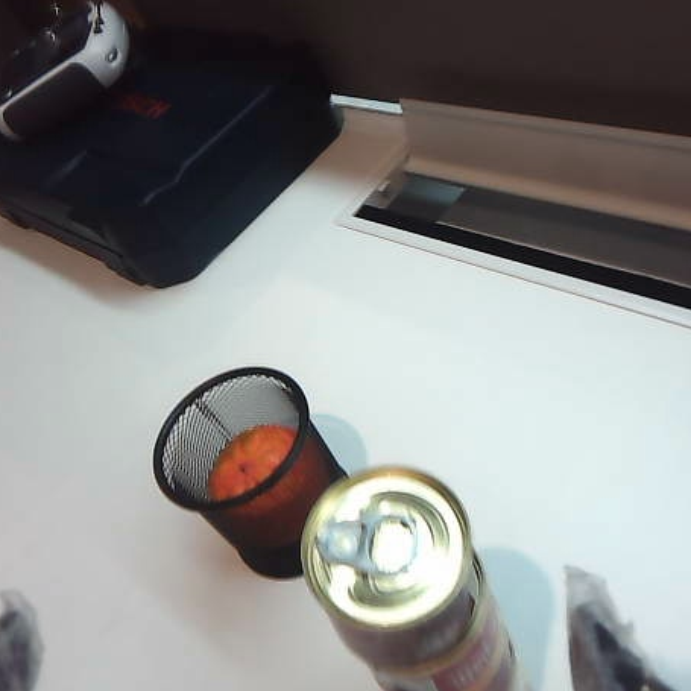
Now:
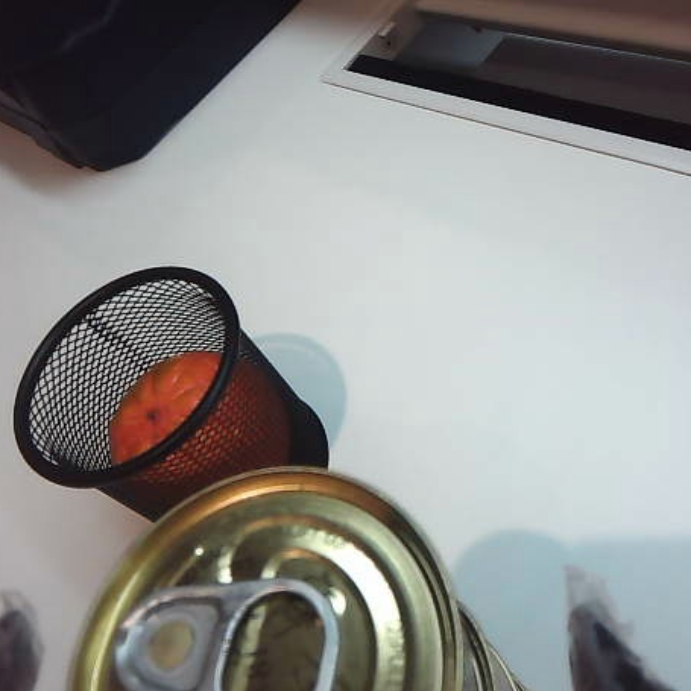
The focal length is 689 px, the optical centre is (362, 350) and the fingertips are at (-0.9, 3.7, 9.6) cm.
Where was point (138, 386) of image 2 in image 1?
[230, 449]
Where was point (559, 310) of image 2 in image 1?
[523, 399]
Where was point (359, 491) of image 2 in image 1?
[423, 476]
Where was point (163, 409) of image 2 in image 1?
[250, 464]
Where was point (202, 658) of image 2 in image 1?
[359, 543]
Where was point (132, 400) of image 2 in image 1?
[227, 458]
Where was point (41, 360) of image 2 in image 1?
[168, 429]
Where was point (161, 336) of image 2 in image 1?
[243, 415]
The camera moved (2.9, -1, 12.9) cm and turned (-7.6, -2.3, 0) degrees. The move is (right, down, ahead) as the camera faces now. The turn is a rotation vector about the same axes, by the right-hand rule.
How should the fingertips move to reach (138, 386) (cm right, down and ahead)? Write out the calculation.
Same point in image 1: (230, 449)
Lens distortion: small
Corrected for the turn = (230, 449) rotated by (7.6, 2.3, 0) degrees = (260, 357)
Parallax in x = 260 - 138 = 122 px
Pixels from centre = 260 - 362 = -102 px
Depth = (focal length * move right - pixels from centre * move ahead) / parallax = (689 * 2.9 - (-102) * 12.9) / 122 = (1998.1 - (-1315.8)) / 122 = 3313.9 / 122 = 27.2 cm
Right of the camera = (x - centre x) * depth / focal length = (138 - 362) * 27.2 / 689 = -8.8 cm
Down from the camera = (y - centre y) * depth / focal length = (386 - 350) * 27.2 / 689 = 1.4 cm
From the fingertips = (right, down, depth) - fingertips = (-8.8, 1.4, 27.2) - (-0.9, 3.7, 9.6) = (-7.9, -2.3, 17.6) cm
Would the fingertips close on that exact spot? no
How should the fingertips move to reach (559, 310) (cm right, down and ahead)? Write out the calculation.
Same point in image 1: (523, 399)
Lens distortion: small, but the parallax is too slight for a reliable depth
Estimated depth ≈ 32.0 cm
Right of the camera = (x - centre x) * depth / focal length = (559 - 362) * 32.0 / 689 = 9.1 cm
Down from the camera = (y - centre y) * depth / focal length = (310 - 350) * 32.0 / 689 = -1.9 cm
From the fingertips = (right, down, depth) - fingertips = (9.1, -1.9, 32.0) - (-0.9, 3.7, 9.6) = (10.0, -5.6, 22.4) cm
Would the fingertips close on that exact spot? no
